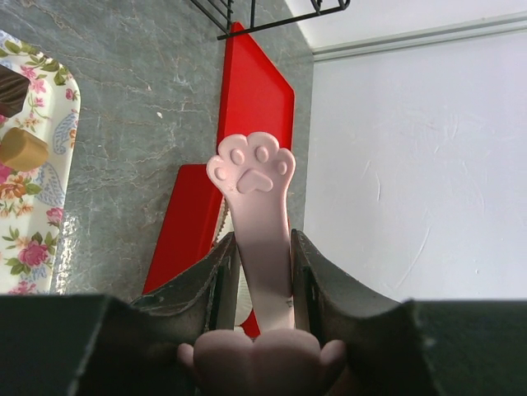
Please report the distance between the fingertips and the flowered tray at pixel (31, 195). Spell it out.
seven inches
